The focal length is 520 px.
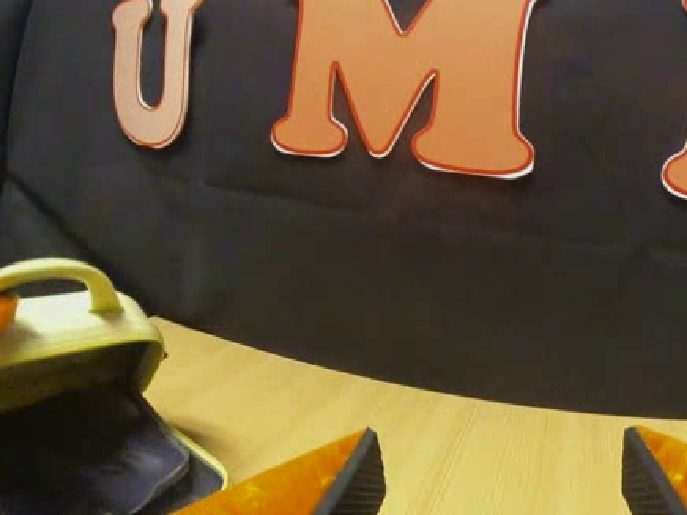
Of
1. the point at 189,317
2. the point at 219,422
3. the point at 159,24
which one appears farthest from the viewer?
the point at 189,317

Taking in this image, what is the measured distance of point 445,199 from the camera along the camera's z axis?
0.594m

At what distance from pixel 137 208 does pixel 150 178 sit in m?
0.079

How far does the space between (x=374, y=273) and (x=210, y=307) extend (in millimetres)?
348

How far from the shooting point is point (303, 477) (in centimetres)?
12.8

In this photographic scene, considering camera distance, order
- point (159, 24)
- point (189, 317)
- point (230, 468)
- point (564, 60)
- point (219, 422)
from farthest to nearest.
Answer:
1. point (189, 317)
2. point (159, 24)
3. point (219, 422)
4. point (230, 468)
5. point (564, 60)

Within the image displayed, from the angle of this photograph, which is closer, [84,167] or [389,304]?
[389,304]

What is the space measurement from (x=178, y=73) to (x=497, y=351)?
2.206ft

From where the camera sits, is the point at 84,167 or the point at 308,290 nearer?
the point at 308,290

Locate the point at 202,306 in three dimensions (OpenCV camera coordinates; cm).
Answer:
(-25.8, 10.0, 88.2)

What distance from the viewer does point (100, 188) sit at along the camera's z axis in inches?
36.31

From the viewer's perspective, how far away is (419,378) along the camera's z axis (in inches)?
28.37

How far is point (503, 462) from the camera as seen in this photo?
55.1 centimetres

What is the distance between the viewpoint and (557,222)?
53.9cm

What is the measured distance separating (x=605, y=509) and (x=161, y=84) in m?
0.919

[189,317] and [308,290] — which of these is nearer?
[308,290]

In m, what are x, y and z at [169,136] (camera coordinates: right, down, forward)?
(-0.299, -0.212, 0.781)

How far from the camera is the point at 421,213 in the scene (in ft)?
2.023

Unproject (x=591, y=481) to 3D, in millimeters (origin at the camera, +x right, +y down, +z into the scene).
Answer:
(264, 309, 487)

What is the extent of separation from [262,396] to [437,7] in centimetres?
63.9

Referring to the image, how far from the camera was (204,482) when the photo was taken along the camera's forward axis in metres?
0.459

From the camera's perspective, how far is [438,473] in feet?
1.779

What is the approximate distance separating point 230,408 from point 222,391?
5.3 cm
